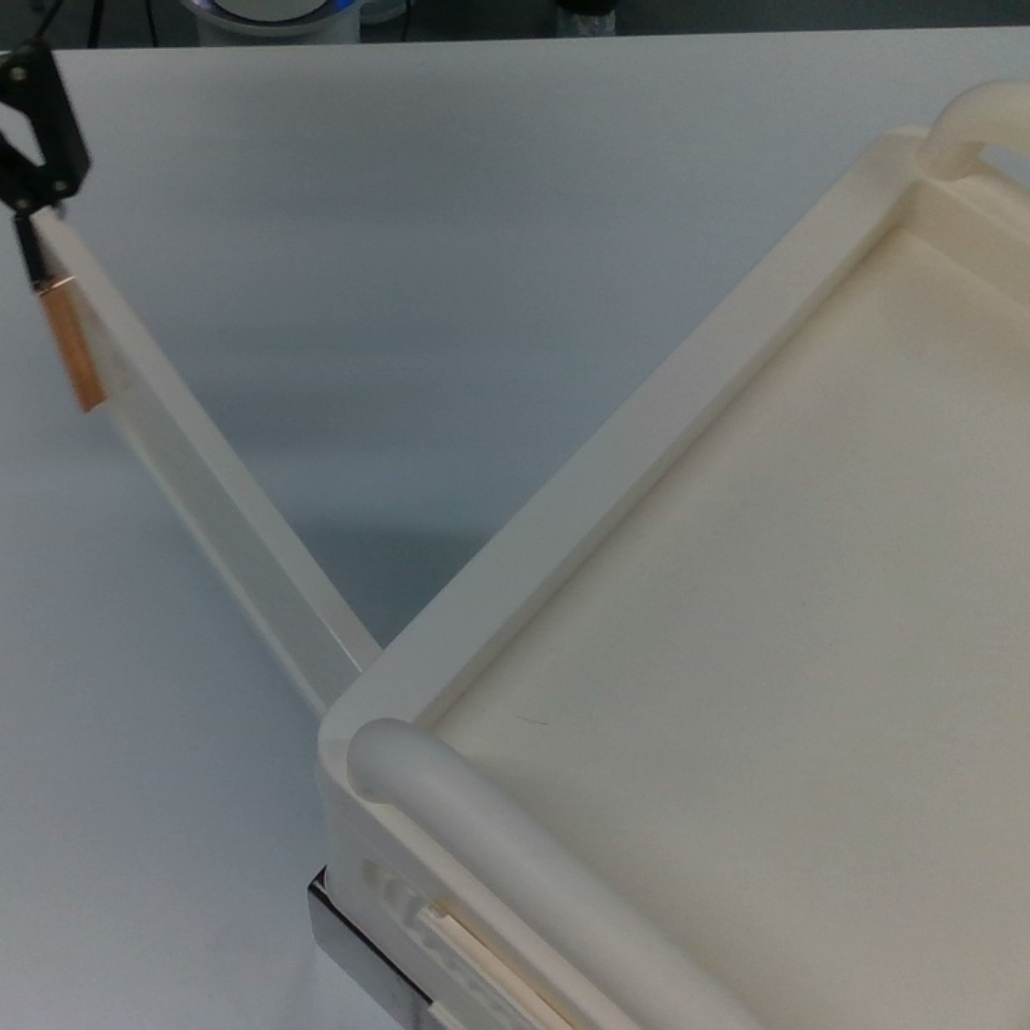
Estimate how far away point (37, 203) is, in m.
0.544
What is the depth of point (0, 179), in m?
0.537
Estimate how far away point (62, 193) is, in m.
0.541
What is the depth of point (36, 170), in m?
0.553
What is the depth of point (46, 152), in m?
0.530
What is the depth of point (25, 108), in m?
0.519
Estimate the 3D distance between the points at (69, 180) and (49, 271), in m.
0.048
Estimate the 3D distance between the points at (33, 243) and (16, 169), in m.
0.033
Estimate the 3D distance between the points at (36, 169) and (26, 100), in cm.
4.1
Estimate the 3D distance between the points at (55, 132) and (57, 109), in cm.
1.1
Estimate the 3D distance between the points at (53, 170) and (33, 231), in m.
0.033
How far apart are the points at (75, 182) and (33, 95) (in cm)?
3.9
